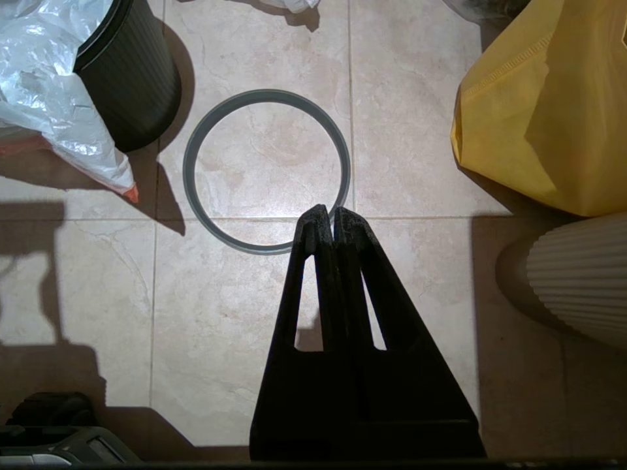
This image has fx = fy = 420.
### How much is the distance from the surface at 0,172 to the surface at 229,211?
Options: 0.238 metres | 0.368 metres | 0.570 metres
0.368 metres

### Which is the more distant of the surface at 229,211 and the surface at 130,66?
Options: the surface at 130,66 | the surface at 229,211
the surface at 229,211

### Which one is more distant from the lens: the surface at 460,135 or the surface at 574,261?
Options: the surface at 574,261 | the surface at 460,135
the surface at 460,135

### How far does the surface at 162,367 lie from the point of view of this shot?
Options: 0.921 metres | 0.614 metres
0.614 metres

### How far away from the viewer does the surface at 0,172 sit?
Options: 1.997 metres | 0.640 metres | 1.131 metres | 3.527 metres
0.640 metres

### How far does the camera sit from the surface at 467,202?
Options: 0.656 metres | 1.318 metres
0.656 metres

### How far is the surface at 162,367 located from the surface at 130,66?
Options: 0.414 metres | 0.691 metres
0.414 metres

